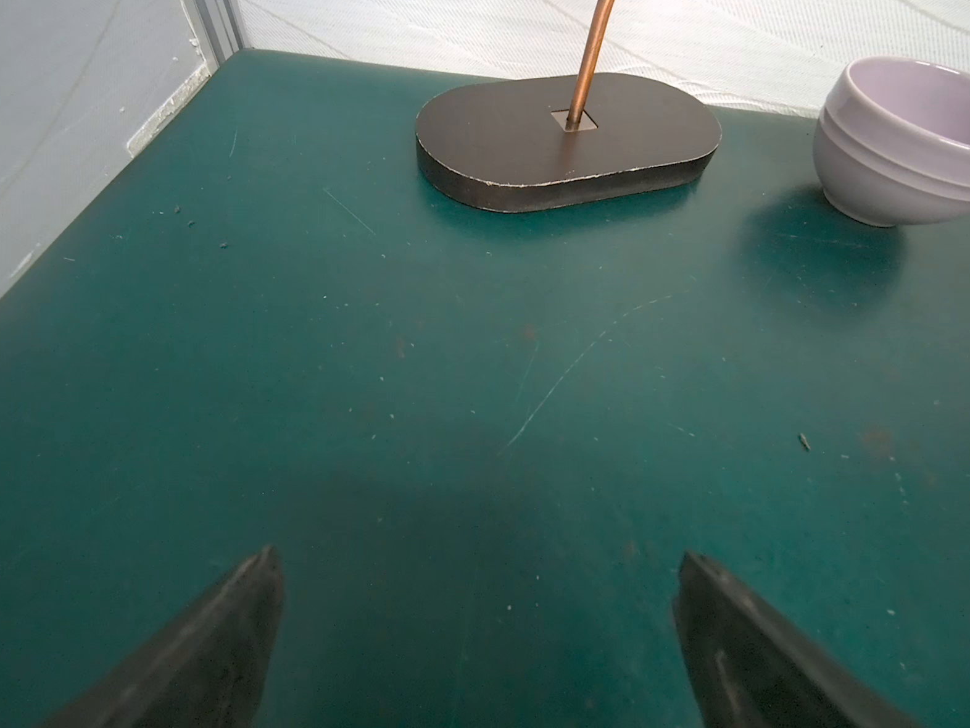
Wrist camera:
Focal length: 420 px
- approach-axis distance from the jaw tips to the purple-grey bowl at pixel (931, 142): 17 cm
- the purple-grey bowl offset from gripper (L/R): Right by 23 cm
- the purple-grey bowl vertical offset from gripper line, end-effector frame: Up by 8 cm
